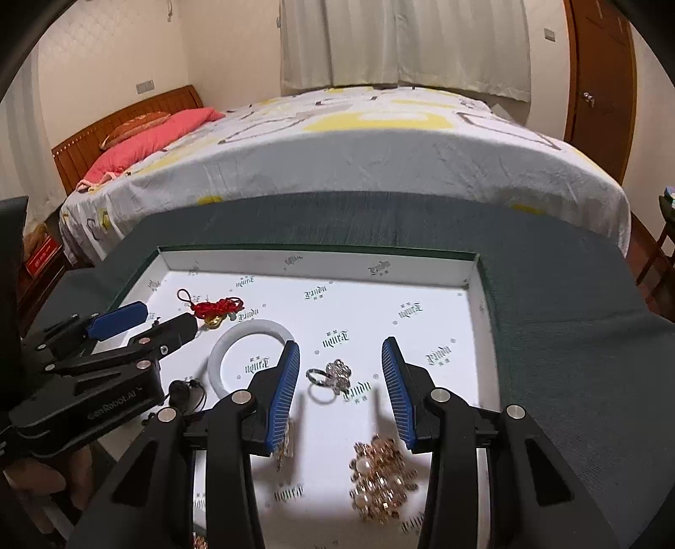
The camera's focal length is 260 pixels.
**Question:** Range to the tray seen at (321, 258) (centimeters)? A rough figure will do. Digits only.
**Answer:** 21

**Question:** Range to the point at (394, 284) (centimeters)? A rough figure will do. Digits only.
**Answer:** 21

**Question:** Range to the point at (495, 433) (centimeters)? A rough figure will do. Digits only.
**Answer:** 6

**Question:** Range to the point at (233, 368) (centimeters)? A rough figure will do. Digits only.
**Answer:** 17

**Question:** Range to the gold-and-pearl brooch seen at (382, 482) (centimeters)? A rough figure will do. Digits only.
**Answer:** 10

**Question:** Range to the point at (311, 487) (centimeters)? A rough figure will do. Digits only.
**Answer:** 11

